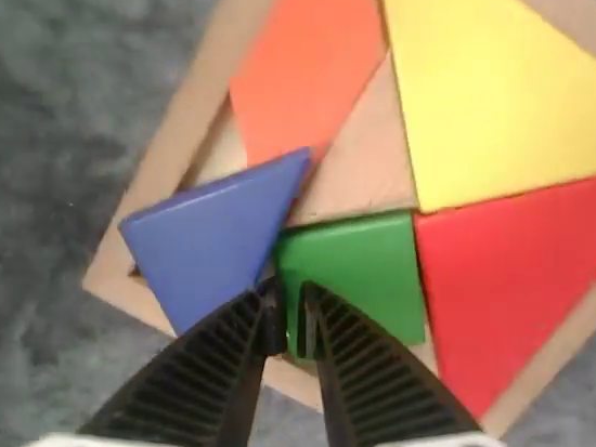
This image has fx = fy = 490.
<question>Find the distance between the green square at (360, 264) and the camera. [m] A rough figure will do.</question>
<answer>The camera is 0.12 m from the green square at (360, 264).</answer>
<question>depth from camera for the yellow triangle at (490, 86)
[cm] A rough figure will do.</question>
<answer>That's 11 cm.</answer>
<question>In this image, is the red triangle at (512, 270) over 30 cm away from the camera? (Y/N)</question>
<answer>N</answer>
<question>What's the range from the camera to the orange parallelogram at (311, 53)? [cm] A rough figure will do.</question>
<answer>That's 11 cm.</answer>
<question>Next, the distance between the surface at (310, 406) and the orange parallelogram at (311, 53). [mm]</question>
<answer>Roughly 91 mm.</answer>
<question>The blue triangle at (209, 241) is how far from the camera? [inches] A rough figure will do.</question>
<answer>Roughly 4 in from the viewpoint.</answer>
